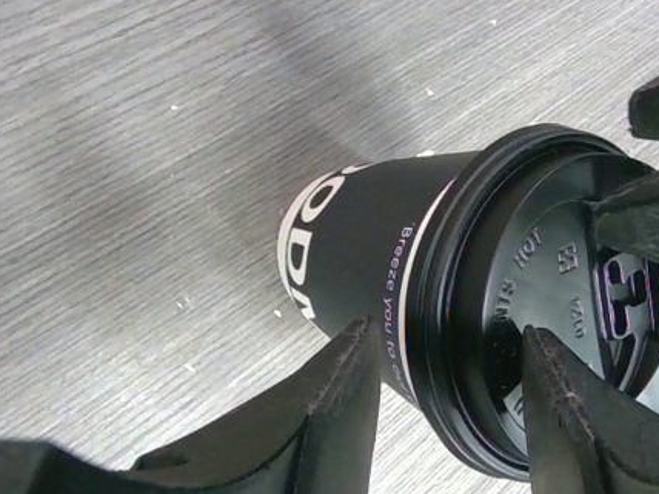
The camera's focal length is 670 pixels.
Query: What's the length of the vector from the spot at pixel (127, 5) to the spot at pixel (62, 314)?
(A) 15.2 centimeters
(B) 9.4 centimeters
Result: B
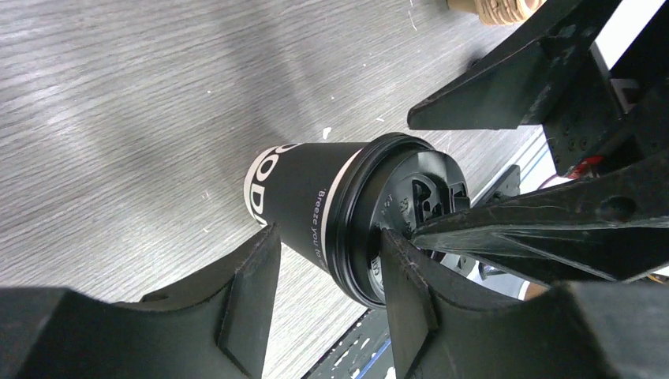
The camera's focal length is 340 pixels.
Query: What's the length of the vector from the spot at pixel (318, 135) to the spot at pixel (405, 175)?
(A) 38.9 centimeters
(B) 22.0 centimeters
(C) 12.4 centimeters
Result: C
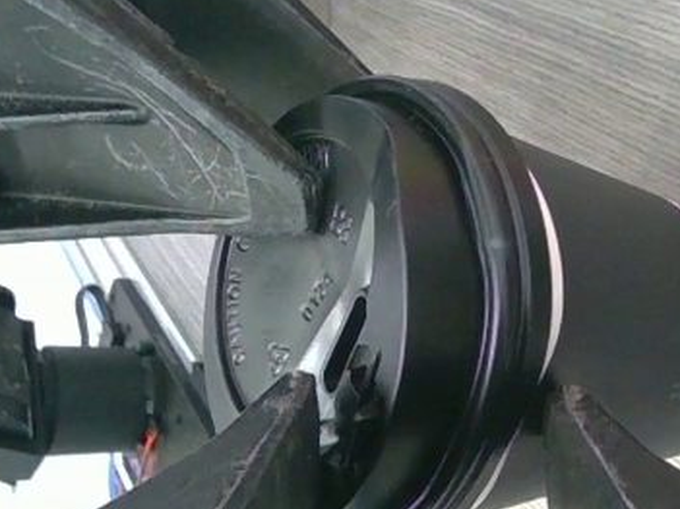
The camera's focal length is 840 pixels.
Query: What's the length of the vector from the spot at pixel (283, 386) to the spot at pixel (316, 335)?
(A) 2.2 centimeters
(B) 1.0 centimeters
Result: B
